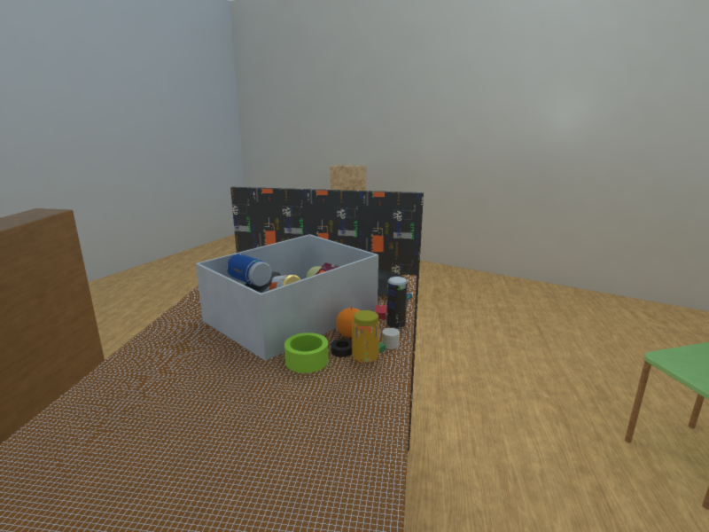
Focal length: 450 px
Could you estimate how far the cylinder at (391,338) is from the camera? [m] Leave out the unit.
Answer: 1.11
Which lies at a shorter distance from the camera: the surface at (189,302) or the surface at (393,283)?
Answer: surface at (393,283)
how far away is the jar at (249,269) from the camera in this shot
[m] Leave out the unit.
Answer: 1.18
